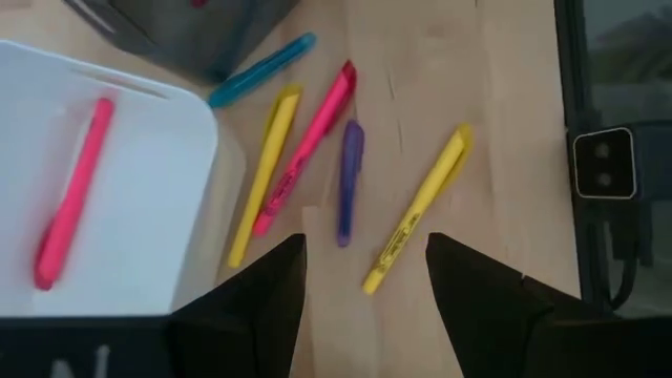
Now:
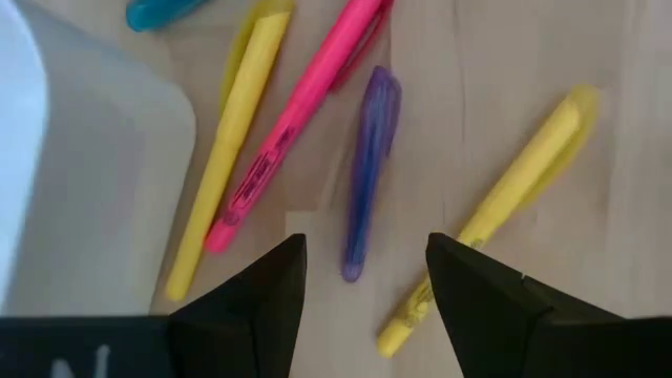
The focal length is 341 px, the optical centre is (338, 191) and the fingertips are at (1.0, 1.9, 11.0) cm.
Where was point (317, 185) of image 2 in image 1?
[320, 189]
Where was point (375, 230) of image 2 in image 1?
[356, 214]
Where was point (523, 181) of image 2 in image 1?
[437, 179]
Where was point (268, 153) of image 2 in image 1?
[290, 172]
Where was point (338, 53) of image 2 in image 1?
[327, 115]
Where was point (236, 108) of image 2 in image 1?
[271, 146]
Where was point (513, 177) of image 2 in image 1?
[432, 177]
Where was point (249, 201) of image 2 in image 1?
[280, 200]
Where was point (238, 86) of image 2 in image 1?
[272, 134]
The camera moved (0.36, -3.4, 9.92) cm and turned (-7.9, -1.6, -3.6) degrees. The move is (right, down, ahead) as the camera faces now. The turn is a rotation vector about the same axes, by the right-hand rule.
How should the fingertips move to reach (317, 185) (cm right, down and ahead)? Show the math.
Match in image 1: (320, 189)
Lens distortion: small
Corrected for the turn = (320, 189) rotated by (7.9, 1.6, 3.6) degrees = (331, 141)
Shift in y = 141 - 185 = -44 px
Pixels from centre = 141 - 191 = -50 px
Depth = (focal length · move down - pixels from centre · move ahead) / shift = (341 · (-3.4) - (-50) · 9.92) / (-44) = (-1159.4 - (-496)) / (-44) = -663.4 / (-44) = 15.1 cm
Right of the camera = (x - centre x) · depth / focal length = (317 - 338) · 15.1 / 341 = -0.9 cm
Down from the camera = (y - centre y) · depth / focal length = (185 - 191) · 15.1 / 341 = -0.3 cm
Offset = (right, down, depth) - fingertips = (-0.9, -0.3, 15.1) - (1.0, 1.9, 11.0) = (-1.9, -2.2, 4.1) cm
If I closed now, would that point be between the fingertips? no
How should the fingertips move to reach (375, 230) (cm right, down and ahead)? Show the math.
Match in image 1: (356, 214)
Lens distortion: small
Corrected for the turn = (356, 214) rotated by (7.9, 1.6, 3.6) degrees = (366, 168)
Shift in y = 168 - 230 = -62 px
Pixels from centre = 168 - 191 = -23 px
Depth = (focal length · move down - pixels from centre · move ahead) / shift = (341 · (-3.4) - (-23) · 9.92) / (-62) = (-1159.4 - (-228.16)) / (-62) = -931.24 / (-62) = 15.0 cm
Right of the camera = (x - centre x) · depth / focal length = (375 - 338) · 15.0 / 341 = 1.6 cm
Down from the camera = (y - centre y) · depth / focal length = (230 - 191) · 15.0 / 341 = 1.7 cm
Offset = (right, down, depth) - fingertips = (1.6, 1.7, 15.0) - (1.0, 1.9, 11.0) = (0.6, -0.2, 4.0) cm
If I closed now, would that point be between the fingertips? no
